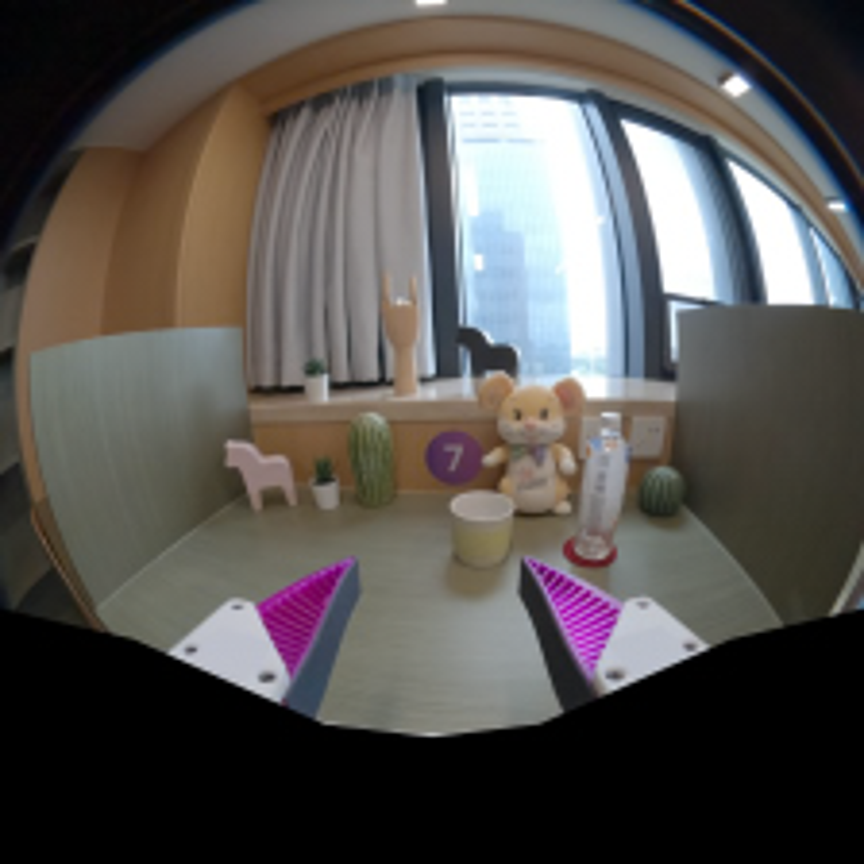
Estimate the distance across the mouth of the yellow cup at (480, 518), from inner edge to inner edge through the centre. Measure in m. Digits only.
0.09
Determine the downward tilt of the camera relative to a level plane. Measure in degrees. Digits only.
14
